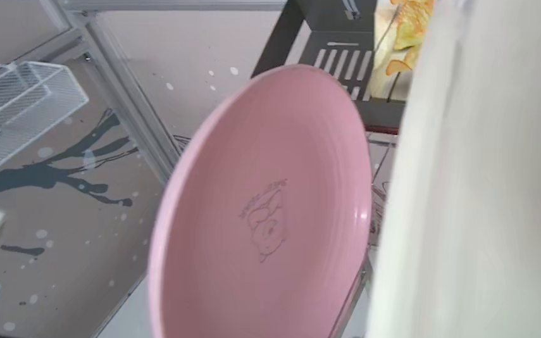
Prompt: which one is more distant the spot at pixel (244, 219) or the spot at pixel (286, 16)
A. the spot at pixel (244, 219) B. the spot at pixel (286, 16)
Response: B. the spot at pixel (286, 16)

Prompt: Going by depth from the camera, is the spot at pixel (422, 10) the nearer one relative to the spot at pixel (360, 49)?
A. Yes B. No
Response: A. Yes

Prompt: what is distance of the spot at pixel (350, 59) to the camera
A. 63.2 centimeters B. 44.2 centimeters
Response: B. 44.2 centimeters

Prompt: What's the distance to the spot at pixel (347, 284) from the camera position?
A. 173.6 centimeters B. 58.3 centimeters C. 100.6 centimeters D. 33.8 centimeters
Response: D. 33.8 centimeters

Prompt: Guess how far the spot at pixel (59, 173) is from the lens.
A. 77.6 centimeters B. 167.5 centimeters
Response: A. 77.6 centimeters

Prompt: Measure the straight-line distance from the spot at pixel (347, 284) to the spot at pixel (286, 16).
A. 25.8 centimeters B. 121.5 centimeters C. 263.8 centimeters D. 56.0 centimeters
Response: A. 25.8 centimeters

